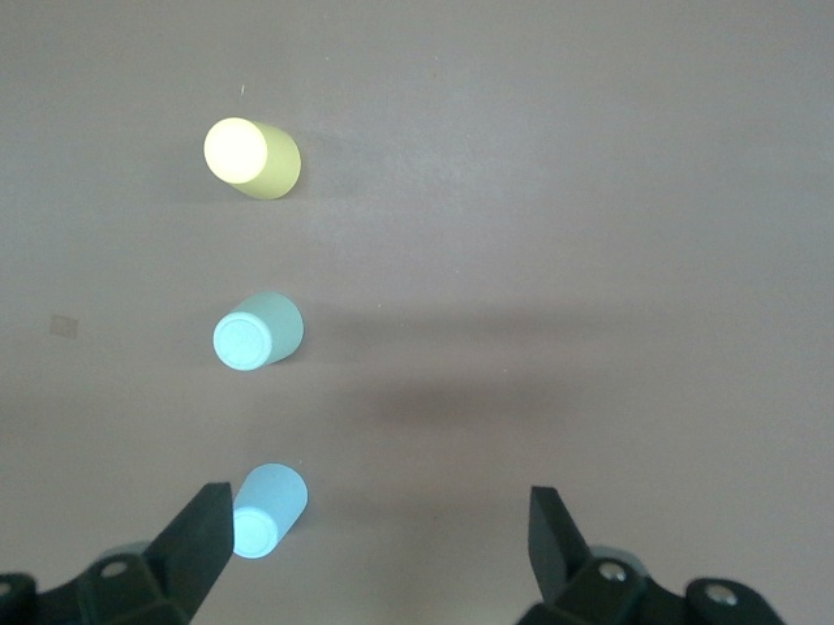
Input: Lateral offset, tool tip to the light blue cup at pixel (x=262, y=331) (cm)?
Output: I'd say 13.3 cm to the left.
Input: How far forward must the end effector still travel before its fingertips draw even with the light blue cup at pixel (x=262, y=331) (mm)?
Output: Roughly 308 mm.
